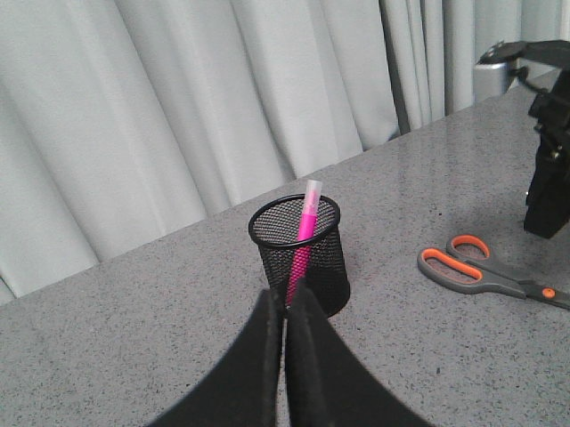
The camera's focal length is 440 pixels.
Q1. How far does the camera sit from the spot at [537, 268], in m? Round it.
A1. 0.43m

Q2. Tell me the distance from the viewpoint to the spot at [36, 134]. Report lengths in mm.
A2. 531mm

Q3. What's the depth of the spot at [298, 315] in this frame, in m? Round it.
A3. 0.10m

